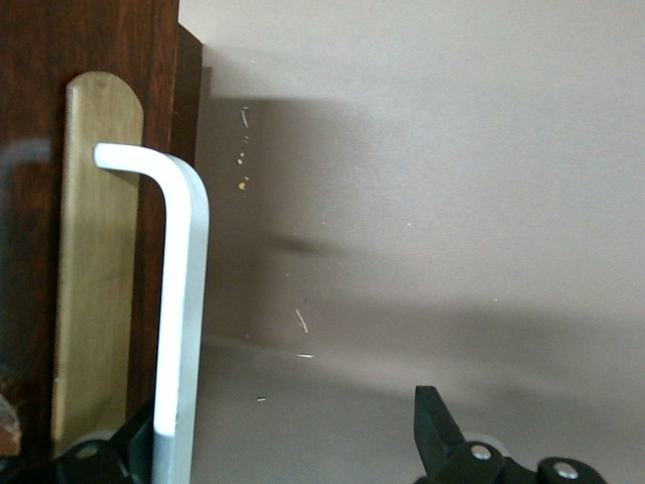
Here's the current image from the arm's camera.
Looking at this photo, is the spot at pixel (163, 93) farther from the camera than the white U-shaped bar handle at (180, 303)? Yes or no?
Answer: Yes.
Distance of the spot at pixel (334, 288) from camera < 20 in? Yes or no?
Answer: Yes.
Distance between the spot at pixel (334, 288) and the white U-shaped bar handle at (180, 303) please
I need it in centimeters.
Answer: Approximately 15.4 cm.
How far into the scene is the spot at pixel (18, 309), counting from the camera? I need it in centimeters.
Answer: 10.9 cm.
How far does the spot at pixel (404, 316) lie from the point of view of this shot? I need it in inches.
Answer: The camera is 9.8 in from the spot at pixel (404, 316).
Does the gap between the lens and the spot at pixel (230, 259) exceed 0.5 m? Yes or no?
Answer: No.
